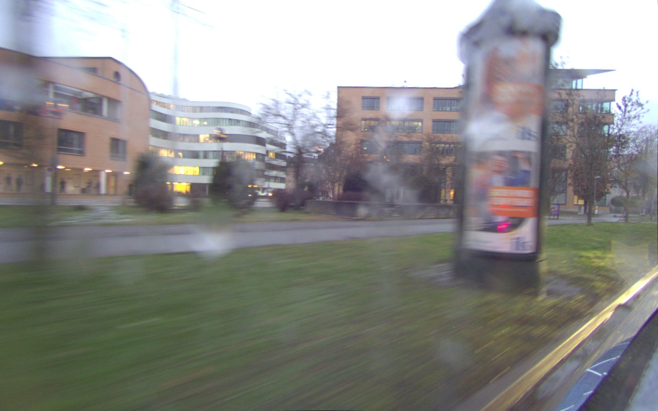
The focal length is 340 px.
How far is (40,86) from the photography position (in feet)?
13.2

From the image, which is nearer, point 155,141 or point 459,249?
point 459,249

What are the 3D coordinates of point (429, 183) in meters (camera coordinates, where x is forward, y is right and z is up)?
(29.78, 9.22, 1.56)

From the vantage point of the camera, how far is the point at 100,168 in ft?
123

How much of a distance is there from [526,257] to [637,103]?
18.2 meters

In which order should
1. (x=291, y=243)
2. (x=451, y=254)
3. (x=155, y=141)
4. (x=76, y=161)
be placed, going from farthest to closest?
(x=155, y=141) → (x=76, y=161) → (x=291, y=243) → (x=451, y=254)

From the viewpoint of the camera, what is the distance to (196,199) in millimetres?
15916

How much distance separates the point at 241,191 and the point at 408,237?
10903 mm

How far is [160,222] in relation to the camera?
441 inches

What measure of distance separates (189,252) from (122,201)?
1349 cm

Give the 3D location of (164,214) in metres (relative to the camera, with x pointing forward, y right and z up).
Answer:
(13.91, -6.54, -0.52)

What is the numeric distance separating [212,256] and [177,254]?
661 mm

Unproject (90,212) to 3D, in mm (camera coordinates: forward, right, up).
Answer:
(13515, -9302, -409)

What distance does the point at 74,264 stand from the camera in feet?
15.7

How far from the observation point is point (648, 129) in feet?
62.4

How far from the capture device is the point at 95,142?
120 ft

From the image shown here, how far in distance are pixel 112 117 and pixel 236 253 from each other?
43.3m

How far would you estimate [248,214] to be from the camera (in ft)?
51.3

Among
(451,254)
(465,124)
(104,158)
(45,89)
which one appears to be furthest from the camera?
(104,158)

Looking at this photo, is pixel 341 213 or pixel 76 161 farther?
pixel 76 161

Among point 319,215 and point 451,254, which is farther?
point 319,215

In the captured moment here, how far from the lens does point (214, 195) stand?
1853cm

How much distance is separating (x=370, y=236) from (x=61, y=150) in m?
46.6
